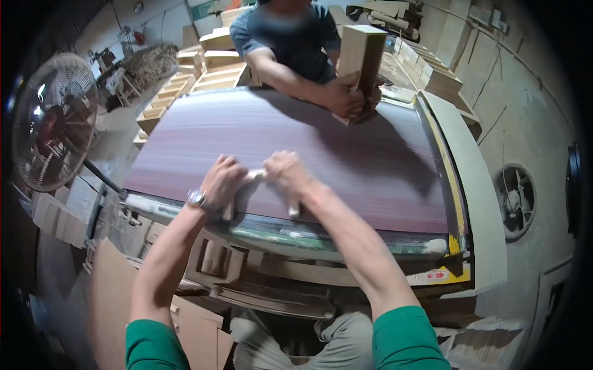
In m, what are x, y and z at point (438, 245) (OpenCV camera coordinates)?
(0.346, 0.133, 0.334)

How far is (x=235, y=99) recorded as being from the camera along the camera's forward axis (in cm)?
57.8

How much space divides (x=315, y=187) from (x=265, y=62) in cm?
43.8

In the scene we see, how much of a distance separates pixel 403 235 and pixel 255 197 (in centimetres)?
33.9

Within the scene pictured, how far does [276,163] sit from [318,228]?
155mm

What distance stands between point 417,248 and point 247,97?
0.668 meters

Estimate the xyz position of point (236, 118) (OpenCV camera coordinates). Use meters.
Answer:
(-0.160, -0.206, 0.510)

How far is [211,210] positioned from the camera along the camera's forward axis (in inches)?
13.82

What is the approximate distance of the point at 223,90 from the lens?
64.1 centimetres

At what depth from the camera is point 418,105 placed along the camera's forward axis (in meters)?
0.509

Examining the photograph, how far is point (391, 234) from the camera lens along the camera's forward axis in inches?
14.09

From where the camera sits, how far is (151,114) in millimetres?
1009

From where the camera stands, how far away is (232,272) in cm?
67.5

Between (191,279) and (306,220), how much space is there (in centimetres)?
62.0

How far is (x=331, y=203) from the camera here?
12.48 inches

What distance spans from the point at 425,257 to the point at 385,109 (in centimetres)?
47.4

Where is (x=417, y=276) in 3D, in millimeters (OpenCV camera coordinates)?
(310, 215, 354)

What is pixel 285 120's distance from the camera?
501mm
